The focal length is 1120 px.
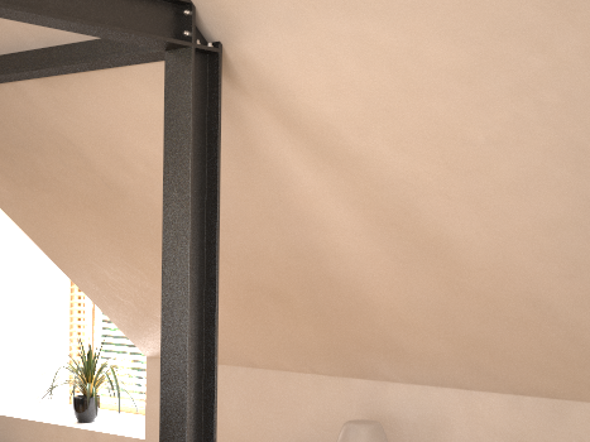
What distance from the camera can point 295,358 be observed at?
5467 mm

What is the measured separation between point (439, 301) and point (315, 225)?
0.58 meters

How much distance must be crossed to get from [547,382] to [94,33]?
234 cm

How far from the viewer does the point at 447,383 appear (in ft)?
16.3

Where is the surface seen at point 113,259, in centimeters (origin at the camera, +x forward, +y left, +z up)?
(550, 88, -19)

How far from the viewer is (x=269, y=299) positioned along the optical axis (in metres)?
5.10

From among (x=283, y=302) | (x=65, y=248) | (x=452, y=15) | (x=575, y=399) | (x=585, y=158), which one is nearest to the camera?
(x=452, y=15)

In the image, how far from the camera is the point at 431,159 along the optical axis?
376 centimetres

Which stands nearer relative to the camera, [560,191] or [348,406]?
[560,191]

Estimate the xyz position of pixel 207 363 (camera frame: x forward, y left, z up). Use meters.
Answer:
(3.77, 0.29, -0.48)

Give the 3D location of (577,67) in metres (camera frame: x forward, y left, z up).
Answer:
(3.14, -0.80, 0.43)

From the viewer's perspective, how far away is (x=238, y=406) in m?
5.85

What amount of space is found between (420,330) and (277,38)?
5.29 ft

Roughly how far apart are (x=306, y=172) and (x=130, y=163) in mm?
899

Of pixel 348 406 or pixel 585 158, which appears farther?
pixel 348 406

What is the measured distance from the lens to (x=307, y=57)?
3.64 meters

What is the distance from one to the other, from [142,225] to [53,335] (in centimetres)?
282

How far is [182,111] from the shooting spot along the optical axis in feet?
12.1

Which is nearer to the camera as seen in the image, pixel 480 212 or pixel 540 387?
pixel 480 212

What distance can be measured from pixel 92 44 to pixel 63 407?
13.2 feet

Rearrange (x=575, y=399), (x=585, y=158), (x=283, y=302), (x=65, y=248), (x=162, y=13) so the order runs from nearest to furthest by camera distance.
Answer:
(x=585, y=158) < (x=162, y=13) < (x=575, y=399) < (x=283, y=302) < (x=65, y=248)

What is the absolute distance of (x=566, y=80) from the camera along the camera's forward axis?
126 inches

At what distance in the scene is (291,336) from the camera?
5300 mm
